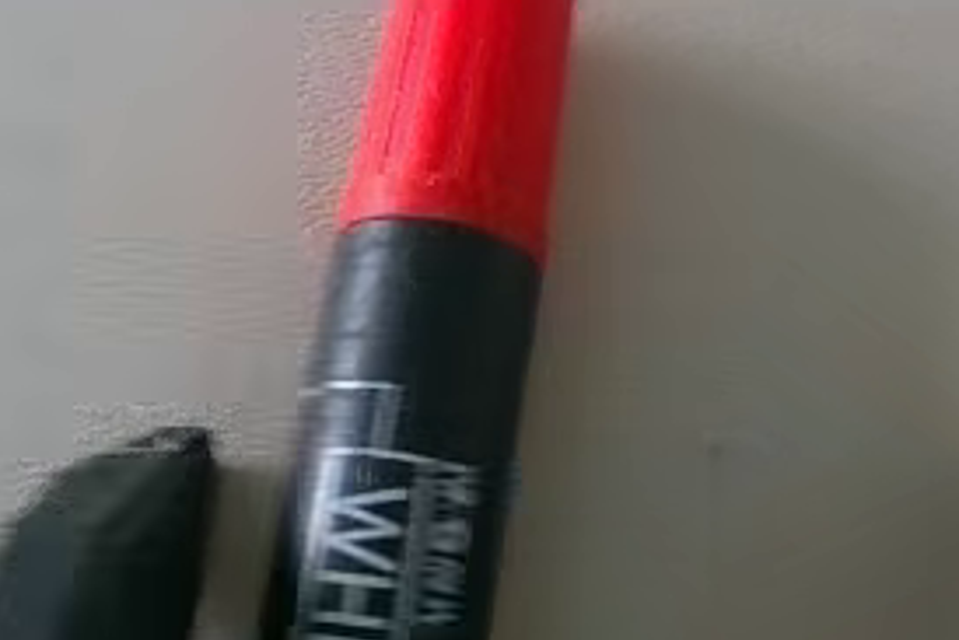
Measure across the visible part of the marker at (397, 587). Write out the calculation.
Real size ≈ 1.7 cm
Opposite edges: (278, 564), (487, 606)
Apparent size = √((487 - 278)² + (606 - 564)²) = 213 px
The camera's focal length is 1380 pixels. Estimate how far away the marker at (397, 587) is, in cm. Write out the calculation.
Distance from the camera = focal length · real size / apparent size = 1380 · 1.7 / 213 = 11.0 cm
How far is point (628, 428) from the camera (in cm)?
12.9
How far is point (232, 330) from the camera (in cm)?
12.6
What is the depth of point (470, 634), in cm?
11.2
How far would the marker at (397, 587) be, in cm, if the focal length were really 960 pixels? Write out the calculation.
Distance from the camera = focal length · real size / apparent size = 960 · 1.7 / 213 = 7.7 cm
